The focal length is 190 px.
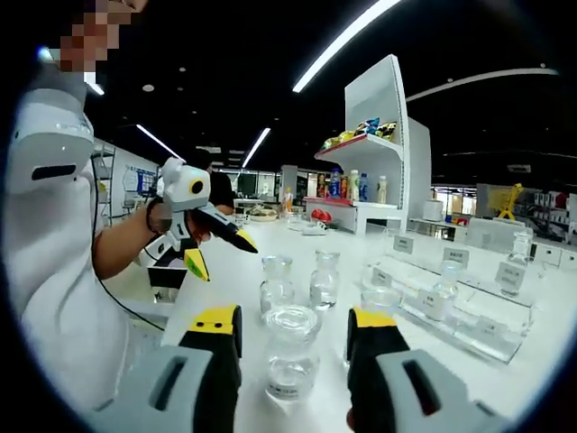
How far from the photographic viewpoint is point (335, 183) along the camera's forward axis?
1191 millimetres

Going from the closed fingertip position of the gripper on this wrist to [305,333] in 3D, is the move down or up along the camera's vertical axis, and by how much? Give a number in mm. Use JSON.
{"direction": "down", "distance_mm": 18}

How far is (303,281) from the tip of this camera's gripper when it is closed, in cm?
26.1

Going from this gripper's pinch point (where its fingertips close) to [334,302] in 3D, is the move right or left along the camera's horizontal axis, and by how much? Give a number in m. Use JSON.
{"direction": "right", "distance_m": 0.052}

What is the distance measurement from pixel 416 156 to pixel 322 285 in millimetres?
3359

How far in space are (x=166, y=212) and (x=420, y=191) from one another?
11.258ft

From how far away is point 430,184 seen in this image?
9.297ft

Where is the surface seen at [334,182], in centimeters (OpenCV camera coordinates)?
(25.4, -22.5, 119.3)

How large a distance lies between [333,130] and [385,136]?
12.039 feet

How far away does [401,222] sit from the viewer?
102.6 centimetres

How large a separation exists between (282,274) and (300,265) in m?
0.26

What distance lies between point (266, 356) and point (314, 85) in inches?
133.41

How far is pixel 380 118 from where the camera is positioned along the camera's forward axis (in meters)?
1.14

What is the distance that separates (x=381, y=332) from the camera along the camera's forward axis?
2.80 inches

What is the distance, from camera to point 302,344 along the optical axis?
10.8 centimetres

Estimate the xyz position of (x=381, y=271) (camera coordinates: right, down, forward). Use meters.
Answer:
(0.157, 0.099, 0.312)

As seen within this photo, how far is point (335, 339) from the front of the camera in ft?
0.65

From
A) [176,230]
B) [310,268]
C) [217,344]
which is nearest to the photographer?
[217,344]

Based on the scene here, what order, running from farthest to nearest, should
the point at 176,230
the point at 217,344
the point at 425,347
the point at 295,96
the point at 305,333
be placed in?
the point at 295,96
the point at 176,230
the point at 425,347
the point at 305,333
the point at 217,344

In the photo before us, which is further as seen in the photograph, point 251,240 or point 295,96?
point 295,96

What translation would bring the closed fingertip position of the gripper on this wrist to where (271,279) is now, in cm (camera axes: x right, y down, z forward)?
(-4.1, 2.1, 9.9)

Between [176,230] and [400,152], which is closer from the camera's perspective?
[176,230]

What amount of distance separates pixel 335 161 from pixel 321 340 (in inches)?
60.56

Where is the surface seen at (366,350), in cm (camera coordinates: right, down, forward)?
(2.9, 5.5, 6.0)

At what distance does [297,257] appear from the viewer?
21.12 inches

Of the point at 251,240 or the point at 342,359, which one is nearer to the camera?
the point at 342,359

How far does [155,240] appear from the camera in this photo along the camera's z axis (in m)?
0.63
